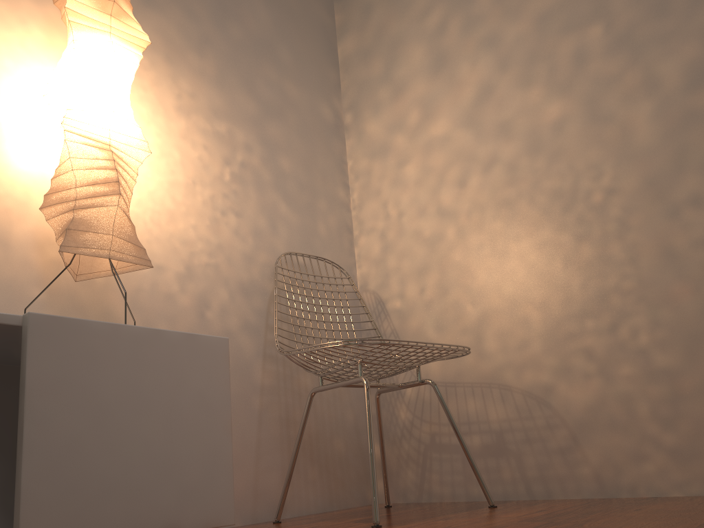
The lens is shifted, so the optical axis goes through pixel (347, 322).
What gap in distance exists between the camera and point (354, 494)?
220 centimetres

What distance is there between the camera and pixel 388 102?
2489 mm

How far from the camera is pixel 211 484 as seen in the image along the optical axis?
1212mm

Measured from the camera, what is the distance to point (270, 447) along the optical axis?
76.5 inches

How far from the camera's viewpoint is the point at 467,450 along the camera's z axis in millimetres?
1780

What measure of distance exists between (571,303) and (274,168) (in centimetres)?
114

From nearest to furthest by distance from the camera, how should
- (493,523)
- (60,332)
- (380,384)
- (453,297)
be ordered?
(60,332), (493,523), (380,384), (453,297)

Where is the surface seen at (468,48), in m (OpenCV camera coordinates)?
(0.45, -1.02, 2.26)

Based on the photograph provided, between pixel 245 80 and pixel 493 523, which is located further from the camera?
pixel 245 80

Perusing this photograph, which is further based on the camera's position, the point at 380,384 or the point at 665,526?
the point at 380,384

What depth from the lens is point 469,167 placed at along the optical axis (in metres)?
2.19

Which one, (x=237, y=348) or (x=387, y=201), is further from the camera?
(x=387, y=201)

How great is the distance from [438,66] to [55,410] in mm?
1939

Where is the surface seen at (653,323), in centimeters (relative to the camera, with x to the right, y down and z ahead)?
(87, 0, 173)

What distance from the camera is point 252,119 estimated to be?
220cm

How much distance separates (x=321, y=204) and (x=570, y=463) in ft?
4.31

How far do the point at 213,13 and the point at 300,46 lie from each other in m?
0.45

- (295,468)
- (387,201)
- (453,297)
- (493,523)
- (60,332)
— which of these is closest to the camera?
(60,332)

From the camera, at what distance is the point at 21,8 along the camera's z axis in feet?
5.27

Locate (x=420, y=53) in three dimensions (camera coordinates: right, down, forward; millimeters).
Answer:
(290, -1070, 2407)

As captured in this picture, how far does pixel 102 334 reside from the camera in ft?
3.62

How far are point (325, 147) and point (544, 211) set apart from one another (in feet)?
3.18

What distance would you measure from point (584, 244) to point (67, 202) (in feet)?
4.79
